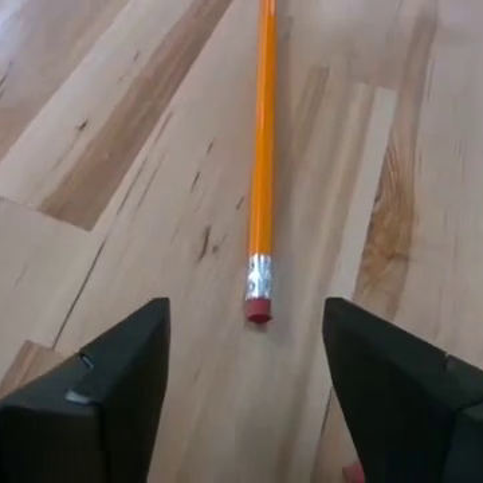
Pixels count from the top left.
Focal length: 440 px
**Question:** How close are the fingertips to the orange pencil at (259, 277), distance-wise? A rough figure will do.
**Answer:** 1 inch

